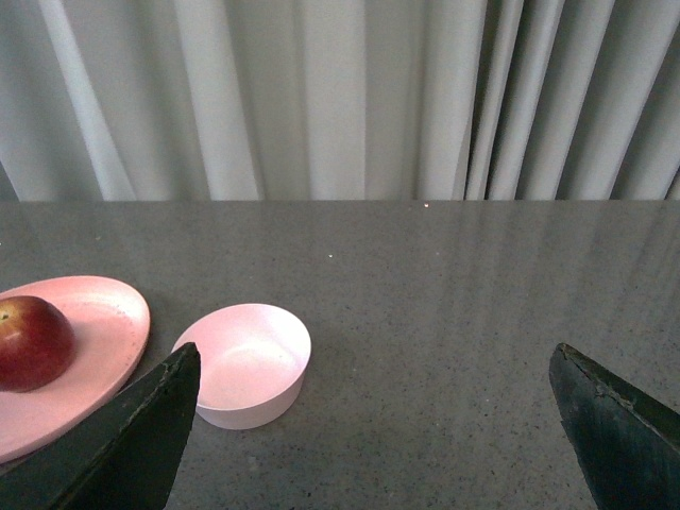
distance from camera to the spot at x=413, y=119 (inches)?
About 25.7 in from the camera.

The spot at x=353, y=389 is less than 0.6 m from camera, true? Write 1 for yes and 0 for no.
1

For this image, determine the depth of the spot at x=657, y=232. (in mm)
The depth is 624 mm.

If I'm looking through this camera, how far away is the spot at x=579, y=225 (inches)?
The spot at x=579, y=225 sits about 25.2 in away.

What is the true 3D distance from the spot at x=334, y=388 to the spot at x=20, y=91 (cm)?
Estimated: 64.8 cm.

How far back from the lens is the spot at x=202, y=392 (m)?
The spot at x=202, y=392 sits about 0.374 m away.

